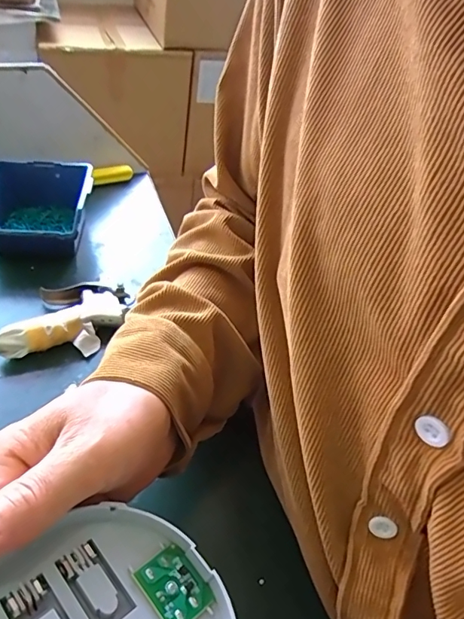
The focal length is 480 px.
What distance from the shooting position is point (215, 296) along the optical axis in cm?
32.9

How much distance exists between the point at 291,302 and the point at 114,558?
0.456 ft

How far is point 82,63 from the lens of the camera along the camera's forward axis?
4.213 ft

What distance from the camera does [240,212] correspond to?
1.227 ft

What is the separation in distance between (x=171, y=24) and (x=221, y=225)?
3.938ft

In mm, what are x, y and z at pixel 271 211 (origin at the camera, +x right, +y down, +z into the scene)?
(19, -49, 252)

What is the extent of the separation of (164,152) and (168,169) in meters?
0.05

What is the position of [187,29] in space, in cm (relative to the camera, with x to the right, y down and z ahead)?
(-12.8, -75.5, 135.4)

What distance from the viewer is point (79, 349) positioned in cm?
40.7

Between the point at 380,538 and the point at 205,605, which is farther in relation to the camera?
the point at 380,538

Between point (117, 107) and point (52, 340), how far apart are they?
114.6cm

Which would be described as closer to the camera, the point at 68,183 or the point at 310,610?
the point at 310,610

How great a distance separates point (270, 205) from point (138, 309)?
0.11 metres

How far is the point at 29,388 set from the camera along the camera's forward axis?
0.38 m

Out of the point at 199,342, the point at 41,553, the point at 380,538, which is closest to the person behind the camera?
the point at 41,553

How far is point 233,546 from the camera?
37.0cm

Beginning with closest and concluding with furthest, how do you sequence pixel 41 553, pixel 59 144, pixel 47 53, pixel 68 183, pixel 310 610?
pixel 41 553 < pixel 310 610 < pixel 68 183 < pixel 59 144 < pixel 47 53

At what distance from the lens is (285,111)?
0.24m

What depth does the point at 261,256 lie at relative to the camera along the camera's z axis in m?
0.26

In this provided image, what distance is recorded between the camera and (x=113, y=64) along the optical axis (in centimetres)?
133.3

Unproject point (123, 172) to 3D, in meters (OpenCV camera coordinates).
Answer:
(-0.149, -0.184, 0.653)

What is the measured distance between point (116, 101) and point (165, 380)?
51.43 inches

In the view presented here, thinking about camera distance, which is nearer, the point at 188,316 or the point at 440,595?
the point at 440,595
